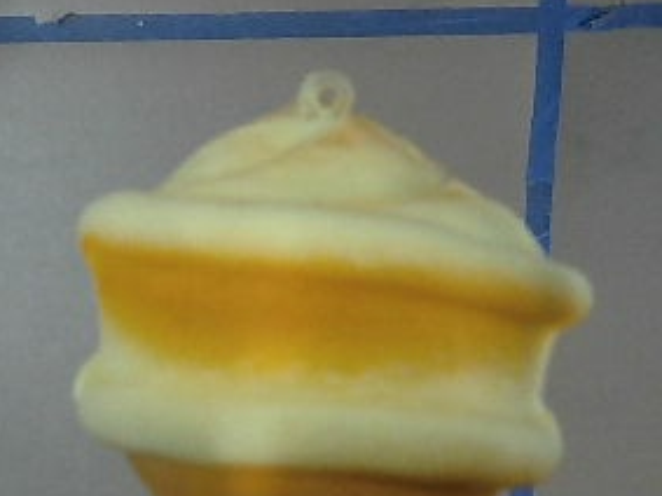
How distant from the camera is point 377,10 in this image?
399mm

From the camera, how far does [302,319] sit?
0.122m

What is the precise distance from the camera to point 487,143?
0.420m

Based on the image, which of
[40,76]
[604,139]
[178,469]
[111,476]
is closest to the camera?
[178,469]

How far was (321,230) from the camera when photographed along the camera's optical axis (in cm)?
12.3

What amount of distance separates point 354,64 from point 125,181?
9.8cm

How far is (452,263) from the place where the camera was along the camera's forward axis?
124 millimetres

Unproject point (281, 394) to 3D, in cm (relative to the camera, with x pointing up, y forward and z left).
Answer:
(-1.6, 12.1, 0.5)

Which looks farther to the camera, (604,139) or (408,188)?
(604,139)

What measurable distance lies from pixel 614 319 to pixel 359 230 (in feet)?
1.127

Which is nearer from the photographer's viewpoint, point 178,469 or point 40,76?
point 178,469

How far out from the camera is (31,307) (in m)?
0.424

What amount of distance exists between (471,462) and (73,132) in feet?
1.016

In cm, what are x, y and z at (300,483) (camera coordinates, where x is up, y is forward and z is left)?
(-2.5, 12.0, 0.3)

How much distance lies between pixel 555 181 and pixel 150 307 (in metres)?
0.322

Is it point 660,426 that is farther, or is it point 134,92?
point 660,426

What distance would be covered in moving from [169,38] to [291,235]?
287 millimetres

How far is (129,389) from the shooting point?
4.91 inches

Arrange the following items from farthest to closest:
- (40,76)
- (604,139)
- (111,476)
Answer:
(111,476)
(604,139)
(40,76)

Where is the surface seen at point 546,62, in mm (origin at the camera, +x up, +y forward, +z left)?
(70, 411, -80)

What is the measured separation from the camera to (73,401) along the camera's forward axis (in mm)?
439

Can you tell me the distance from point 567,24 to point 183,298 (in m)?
0.315

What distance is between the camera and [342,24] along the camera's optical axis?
399 millimetres
